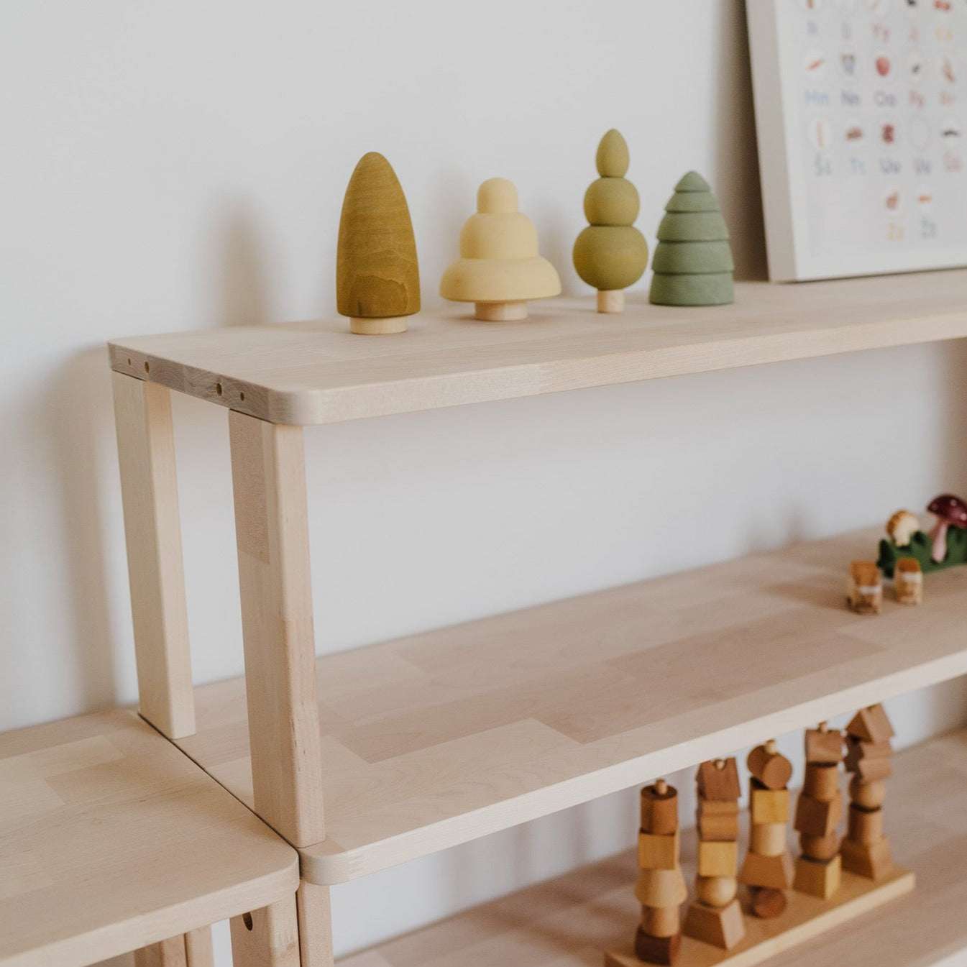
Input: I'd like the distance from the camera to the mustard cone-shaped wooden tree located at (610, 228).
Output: approximately 4.1 ft
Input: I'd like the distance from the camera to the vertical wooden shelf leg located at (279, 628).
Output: approximately 3.3 ft
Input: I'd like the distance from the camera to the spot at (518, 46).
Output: approximately 4.3 ft
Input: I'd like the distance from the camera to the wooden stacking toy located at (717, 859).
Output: approximately 4.5 ft
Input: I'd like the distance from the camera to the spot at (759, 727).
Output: approximately 3.8 ft
